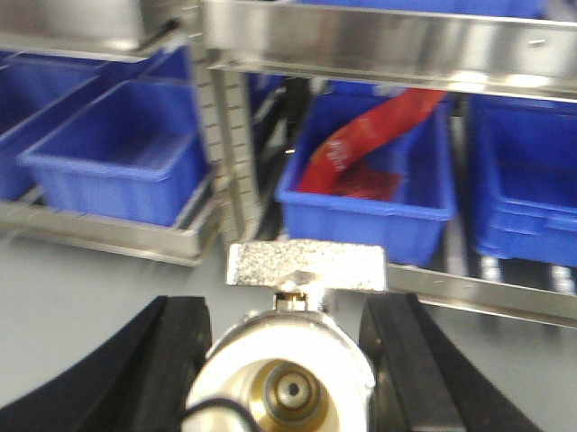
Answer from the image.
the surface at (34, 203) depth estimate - 1.20 m
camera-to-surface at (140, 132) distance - 1.42 m
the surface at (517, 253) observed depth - 0.97 m
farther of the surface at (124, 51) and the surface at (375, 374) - The surface at (124, 51)
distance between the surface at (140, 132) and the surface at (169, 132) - 0.10 m
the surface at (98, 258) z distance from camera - 1.21 m
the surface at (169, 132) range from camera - 1.41 m
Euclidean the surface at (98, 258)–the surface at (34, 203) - 0.22 m
